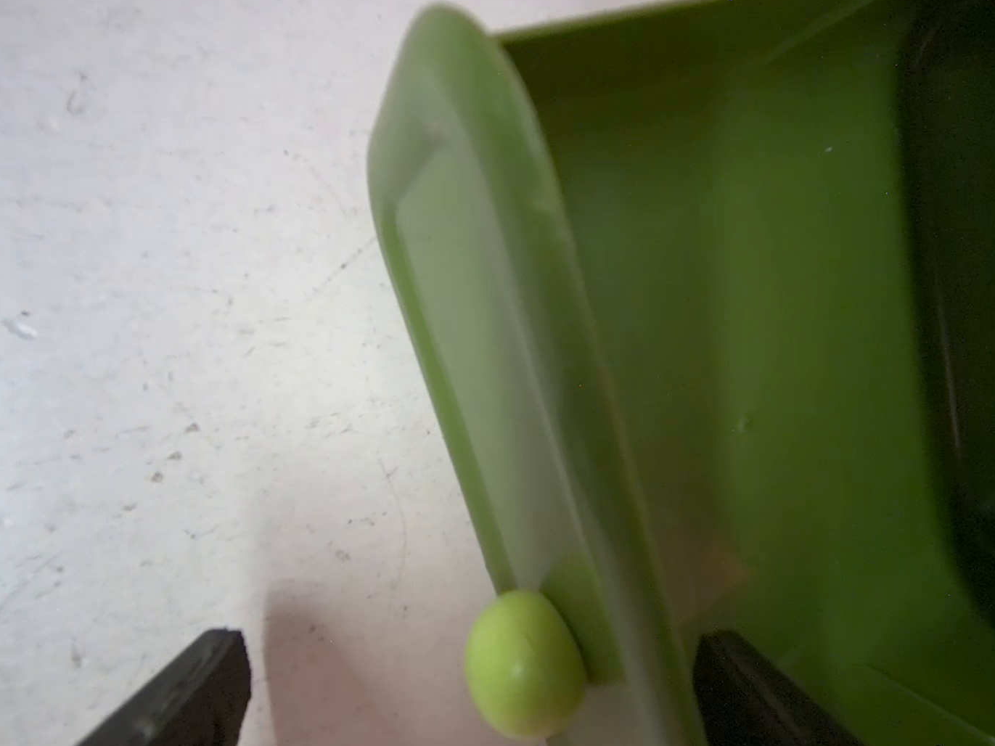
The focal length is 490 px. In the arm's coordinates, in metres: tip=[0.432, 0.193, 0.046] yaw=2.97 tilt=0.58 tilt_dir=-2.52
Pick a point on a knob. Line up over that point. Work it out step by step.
Knob: pixel (522, 663)
Going straight down, the gripper lands at: (488, 662)
Error right in the image ≈ 0.003 m
Error up in the image ≈ 0.004 m
Image right, in the arm's axes = (cos(yaw), sin(yaw)) = (cos(2.97), sin(2.97)) = (-0.985, 0.171)
Image up, in the arm's axes = (-sin(yaw), cos(yaw)) = (-0.171, -0.985)
Move = error right × image right + error up × image up = 0.003 × (-0.985, 0.171) + 0.004 × (-0.171, -0.985) = (-0.004, -0.003) m
Goal = tip + move = (0.432, 0.193) + (-0.004, -0.003) = (0.428, 0.190) m
Distance to move = √((-0.004)² + (-0.003)²) = 0.005 m
Already lined up (within 0.02 m)? 0.005 < 0.02, so yes
